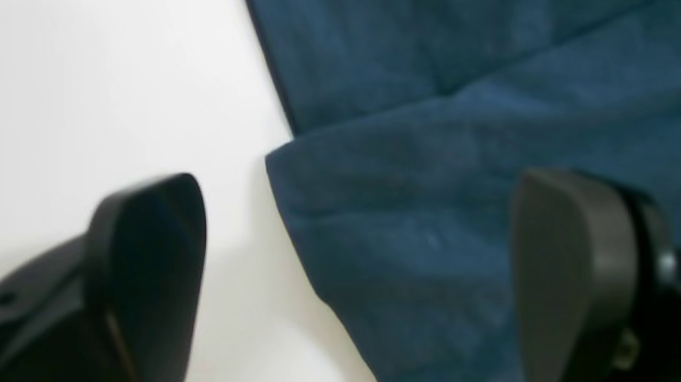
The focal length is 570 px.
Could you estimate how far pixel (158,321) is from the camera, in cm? 9.0 cm
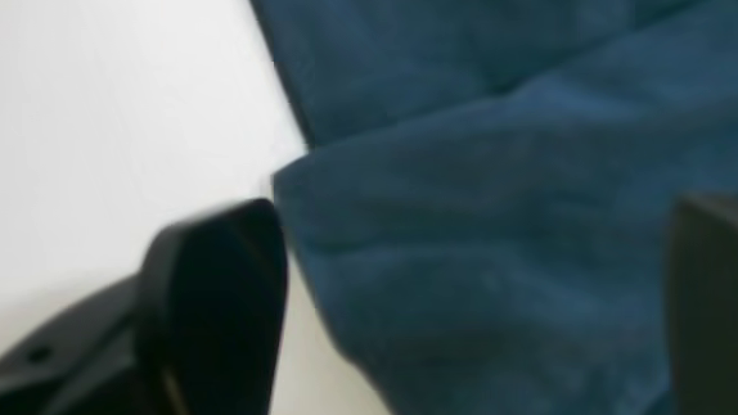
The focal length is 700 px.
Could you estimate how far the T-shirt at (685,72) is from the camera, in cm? 15.5 cm
